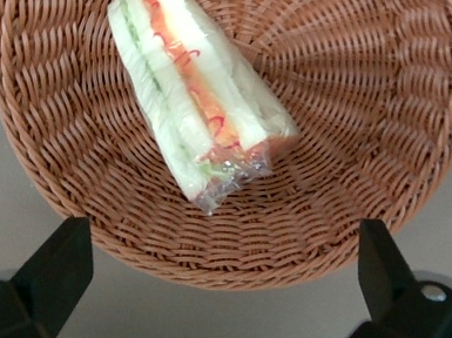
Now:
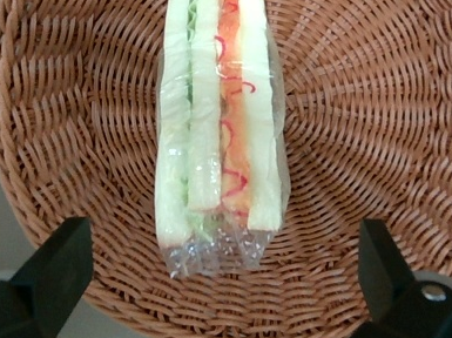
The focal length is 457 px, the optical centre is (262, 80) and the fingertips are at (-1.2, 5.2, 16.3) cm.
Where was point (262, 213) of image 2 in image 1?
[249, 133]
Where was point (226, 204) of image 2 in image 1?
[219, 143]
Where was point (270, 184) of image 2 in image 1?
[246, 109]
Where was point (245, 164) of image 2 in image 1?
[216, 107]
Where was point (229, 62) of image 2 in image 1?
[171, 45]
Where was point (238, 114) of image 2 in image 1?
[196, 75]
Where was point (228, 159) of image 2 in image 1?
[205, 112]
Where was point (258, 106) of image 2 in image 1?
[207, 61]
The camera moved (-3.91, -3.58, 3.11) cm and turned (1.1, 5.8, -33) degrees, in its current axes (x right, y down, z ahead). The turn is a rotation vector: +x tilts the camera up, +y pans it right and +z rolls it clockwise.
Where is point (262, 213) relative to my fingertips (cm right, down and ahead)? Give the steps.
In image 1: (249, 133)
Lens distortion: small
With the camera's turn undone = (249, 133) rotated by (-1.1, -5.8, 33) degrees = (175, 113)
Disparity in y = 113 - 213 = -100 px
Pixels from centre = 113 - 80 = 33 px
Depth = (focal length * move down - pixels from centre * move ahead) / disparity = (457 * (-3.58) - 33 * 3.11) / (-100) = (-1636.06 - 102.63) / (-100) = -1738.69 / (-100) = 17.4 cm
Right of the camera = (x - centre x) * depth / focal length = (262 - 262) * 17.4 / 457 = 0.0 cm
Down from the camera = (y - centre y) * depth / focal length = (213 - 80) * 17.4 / 457 = 5.1 cm
From the fingertips = (right, down, depth) - fingertips = (0.0, 5.1, 17.4) - (-1.2, 5.2, 16.3) = (1.2, -0.1, 1.1) cm
Between the fingers? maybe
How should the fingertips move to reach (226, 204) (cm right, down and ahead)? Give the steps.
In image 1: (219, 143)
Lens distortion: small
With the camera's turn undone = (219, 143) rotated by (-1.1, -5.8, 33) degrees = (143, 105)
Disparity in y = 105 - 204 = -99 px
Pixels from centre = 105 - 80 = 25 px
Depth = (focal length * move down - pixels from centre * move ahead) / disparity = (457 * (-3.58) - 25 * 3.11) / (-99) = (-1636.06 - 77.75) / (-99) = -1713.81 / (-99) = 17.3 cm
Right of the camera = (x - centre x) * depth / focal length = (226 - 262) * 17.3 / 457 = -1.4 cm
Down from the camera = (y - centre y) * depth / focal length = (204 - 80) * 17.3 / 457 = 4.7 cm
From the fingertips = (right, down, depth) - fingertips = (-1.4, 4.7, 17.3) - (-1.2, 5.2, 16.3) = (-0.2, -0.5, 1.0) cm
Between the fingers? maybe
